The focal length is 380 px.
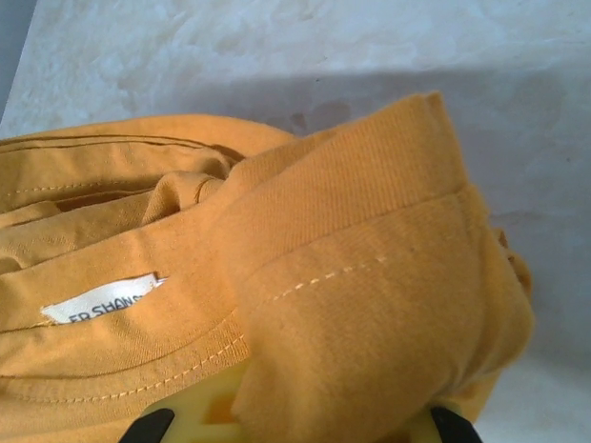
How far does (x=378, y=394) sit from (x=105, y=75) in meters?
0.41

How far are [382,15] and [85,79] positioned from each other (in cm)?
32.8

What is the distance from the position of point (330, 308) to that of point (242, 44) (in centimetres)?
25.1

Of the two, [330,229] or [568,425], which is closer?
[330,229]

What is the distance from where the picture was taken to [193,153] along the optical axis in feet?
0.63

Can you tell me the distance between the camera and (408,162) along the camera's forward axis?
0.07 m

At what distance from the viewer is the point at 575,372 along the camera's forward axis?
0.442 feet

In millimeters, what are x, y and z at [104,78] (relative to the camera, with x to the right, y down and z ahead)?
(-189, -142, 370)

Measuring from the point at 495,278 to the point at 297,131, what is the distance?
6.82 inches

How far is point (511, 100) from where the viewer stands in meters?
0.17

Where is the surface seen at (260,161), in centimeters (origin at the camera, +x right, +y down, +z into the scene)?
(-0.8, -1.4, 8.8)

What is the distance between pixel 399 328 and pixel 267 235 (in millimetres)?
31

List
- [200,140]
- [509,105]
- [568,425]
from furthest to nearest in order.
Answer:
[200,140] > [509,105] > [568,425]

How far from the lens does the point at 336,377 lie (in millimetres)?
60

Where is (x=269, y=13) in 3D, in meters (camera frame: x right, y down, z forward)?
(-0.018, -0.143, 0.259)

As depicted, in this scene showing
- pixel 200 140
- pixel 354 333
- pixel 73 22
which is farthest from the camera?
pixel 73 22

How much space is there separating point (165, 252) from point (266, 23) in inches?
7.40

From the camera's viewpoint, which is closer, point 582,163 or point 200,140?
point 582,163

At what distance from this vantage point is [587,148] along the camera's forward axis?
0.15m

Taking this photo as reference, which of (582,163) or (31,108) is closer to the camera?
(582,163)

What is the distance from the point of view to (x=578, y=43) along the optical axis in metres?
0.15

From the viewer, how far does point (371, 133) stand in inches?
2.83

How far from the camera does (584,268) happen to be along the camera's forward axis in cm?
13.9
